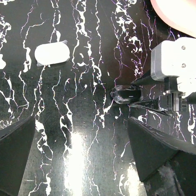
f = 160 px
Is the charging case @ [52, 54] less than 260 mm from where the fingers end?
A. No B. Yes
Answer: B
